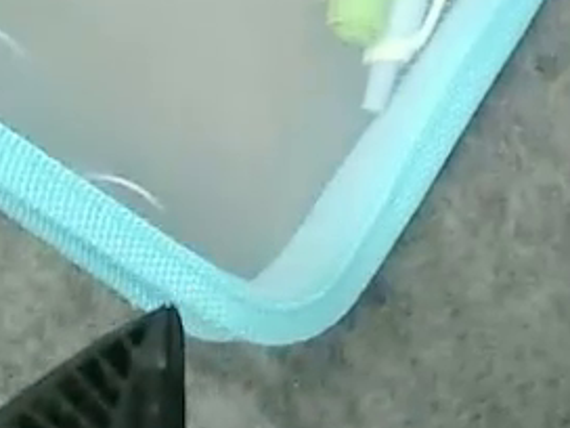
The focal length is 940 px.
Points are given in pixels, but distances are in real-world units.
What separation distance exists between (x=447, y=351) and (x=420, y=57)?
6.7 cm

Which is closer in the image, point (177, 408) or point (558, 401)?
point (177, 408)

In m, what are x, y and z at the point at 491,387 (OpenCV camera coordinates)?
(0.047, 0.039, 0.217)

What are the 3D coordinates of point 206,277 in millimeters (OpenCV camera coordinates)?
(-15, 12, 182)

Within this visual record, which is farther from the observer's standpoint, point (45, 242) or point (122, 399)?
point (45, 242)

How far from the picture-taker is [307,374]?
0.209 m

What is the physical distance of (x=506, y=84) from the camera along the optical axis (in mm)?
219

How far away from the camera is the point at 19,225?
0.199m

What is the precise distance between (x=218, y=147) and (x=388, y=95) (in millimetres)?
40

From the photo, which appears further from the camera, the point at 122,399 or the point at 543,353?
the point at 543,353

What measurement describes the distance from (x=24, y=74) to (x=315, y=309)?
7.9 cm

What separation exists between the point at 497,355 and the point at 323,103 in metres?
0.070

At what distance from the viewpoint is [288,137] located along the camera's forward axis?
8.25 inches

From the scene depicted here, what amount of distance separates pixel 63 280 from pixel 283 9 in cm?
7.6

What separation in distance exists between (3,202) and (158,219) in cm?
3.4

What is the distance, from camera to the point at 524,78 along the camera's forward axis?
0.219 meters

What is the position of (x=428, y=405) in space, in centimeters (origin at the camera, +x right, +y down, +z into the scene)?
(3.2, 4.3, 21.4)

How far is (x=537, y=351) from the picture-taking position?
0.719 ft

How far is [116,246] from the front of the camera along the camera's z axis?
177 millimetres

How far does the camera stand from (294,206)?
0.210 metres

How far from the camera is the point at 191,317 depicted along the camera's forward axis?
18.6 cm
